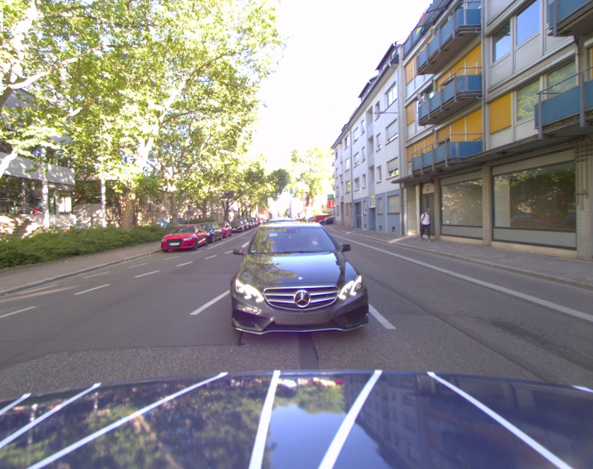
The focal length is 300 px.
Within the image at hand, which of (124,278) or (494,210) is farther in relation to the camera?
(494,210)

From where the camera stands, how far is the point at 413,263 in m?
10.9

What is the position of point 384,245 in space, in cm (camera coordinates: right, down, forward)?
(507, 56, 1793)

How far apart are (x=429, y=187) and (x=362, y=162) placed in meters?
14.2

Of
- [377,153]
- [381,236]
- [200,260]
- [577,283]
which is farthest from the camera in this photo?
[377,153]

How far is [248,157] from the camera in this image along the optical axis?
115ft

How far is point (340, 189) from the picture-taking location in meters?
44.0

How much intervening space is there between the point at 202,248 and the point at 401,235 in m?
13.4

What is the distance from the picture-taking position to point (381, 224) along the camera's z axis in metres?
26.6

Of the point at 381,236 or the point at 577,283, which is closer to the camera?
the point at 577,283

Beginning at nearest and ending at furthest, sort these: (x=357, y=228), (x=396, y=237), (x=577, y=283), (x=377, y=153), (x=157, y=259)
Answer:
(x=577, y=283) < (x=157, y=259) < (x=396, y=237) < (x=377, y=153) < (x=357, y=228)

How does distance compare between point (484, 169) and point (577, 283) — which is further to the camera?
point (484, 169)

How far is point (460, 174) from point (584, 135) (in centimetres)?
669

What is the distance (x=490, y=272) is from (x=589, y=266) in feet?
8.16

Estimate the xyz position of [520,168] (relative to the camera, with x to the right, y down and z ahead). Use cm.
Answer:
(804, -241, 1130)

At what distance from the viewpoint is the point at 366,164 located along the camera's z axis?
99.0ft

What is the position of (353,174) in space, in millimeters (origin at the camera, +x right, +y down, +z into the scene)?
(6630, -7202, 35879)

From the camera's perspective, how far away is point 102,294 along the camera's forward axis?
23.0ft

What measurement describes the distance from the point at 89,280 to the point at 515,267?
13.0 m

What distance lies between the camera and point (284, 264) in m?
4.72

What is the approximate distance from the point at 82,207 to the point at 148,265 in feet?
116

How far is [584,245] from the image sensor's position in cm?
917

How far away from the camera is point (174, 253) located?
618 inches
